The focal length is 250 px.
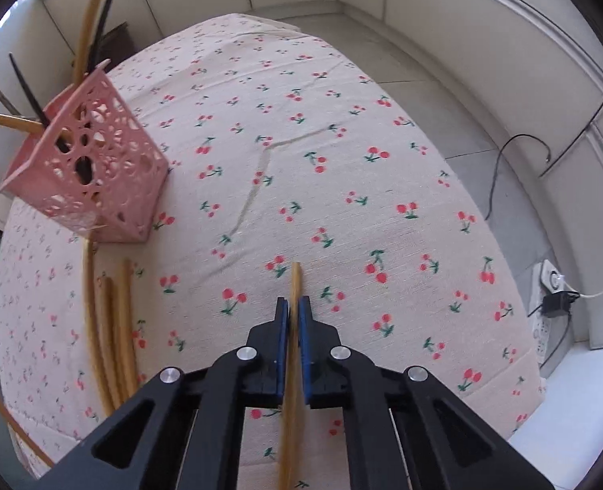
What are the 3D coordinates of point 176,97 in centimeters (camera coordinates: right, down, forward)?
(-12.8, -15.3, 19.8)

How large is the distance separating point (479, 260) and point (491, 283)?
0.017 m

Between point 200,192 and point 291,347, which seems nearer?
point 291,347

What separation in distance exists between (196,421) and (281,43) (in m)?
0.342

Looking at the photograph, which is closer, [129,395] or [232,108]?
[129,395]

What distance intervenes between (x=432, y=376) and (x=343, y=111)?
18.2 centimetres

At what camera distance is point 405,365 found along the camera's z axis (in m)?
0.111

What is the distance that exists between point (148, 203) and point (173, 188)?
2.2 centimetres

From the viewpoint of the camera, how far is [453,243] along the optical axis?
13.0 centimetres

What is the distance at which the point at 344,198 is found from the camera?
145 millimetres

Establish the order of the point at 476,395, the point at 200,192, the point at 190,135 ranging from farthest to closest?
the point at 190,135 → the point at 200,192 → the point at 476,395

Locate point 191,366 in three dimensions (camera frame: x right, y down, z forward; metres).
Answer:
(-0.061, 0.068, 0.117)

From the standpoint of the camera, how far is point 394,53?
0.627 metres

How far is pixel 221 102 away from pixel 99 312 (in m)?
0.201

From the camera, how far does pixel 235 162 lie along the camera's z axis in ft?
0.526

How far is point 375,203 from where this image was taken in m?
0.142

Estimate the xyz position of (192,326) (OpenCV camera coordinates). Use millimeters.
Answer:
(-62, 46, 125)

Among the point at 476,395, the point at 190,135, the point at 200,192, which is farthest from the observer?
the point at 190,135

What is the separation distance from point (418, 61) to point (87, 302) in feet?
3.234

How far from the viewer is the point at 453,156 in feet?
1.516

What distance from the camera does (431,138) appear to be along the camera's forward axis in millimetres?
480

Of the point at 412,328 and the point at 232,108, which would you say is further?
the point at 232,108

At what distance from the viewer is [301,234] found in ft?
0.456
